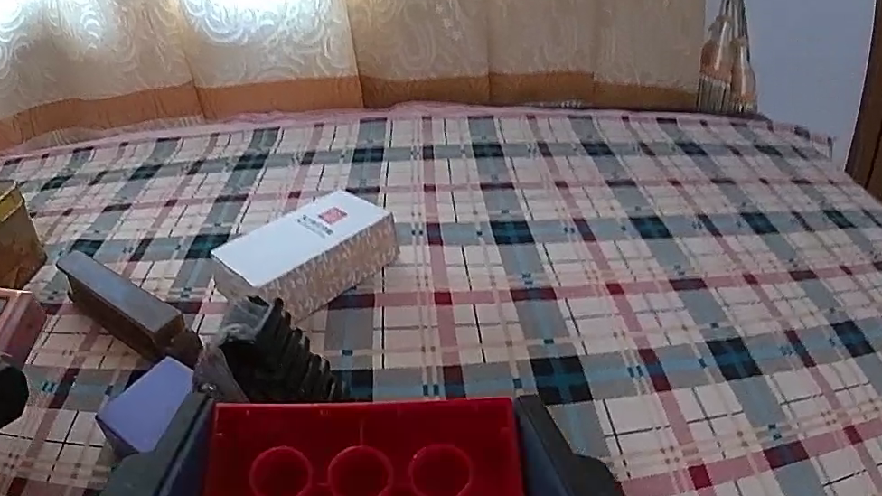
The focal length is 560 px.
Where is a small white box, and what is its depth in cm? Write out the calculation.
Location: (300, 259)
Edge pixels: (228, 297), (392, 218)
Apparent size = √((392 - 228)² + (297 - 218)²) = 182 px
Real size ≈ 8.3 cm
Distance = focal length · real size / apparent size = 560 · 8.3 / 182 = 25.5 cm
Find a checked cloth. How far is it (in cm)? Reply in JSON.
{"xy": [712, 308], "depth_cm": 22.6}
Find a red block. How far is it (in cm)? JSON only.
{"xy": [390, 480], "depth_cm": 10.0}
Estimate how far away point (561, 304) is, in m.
0.239
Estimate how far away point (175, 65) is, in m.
0.441
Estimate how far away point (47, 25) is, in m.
0.433
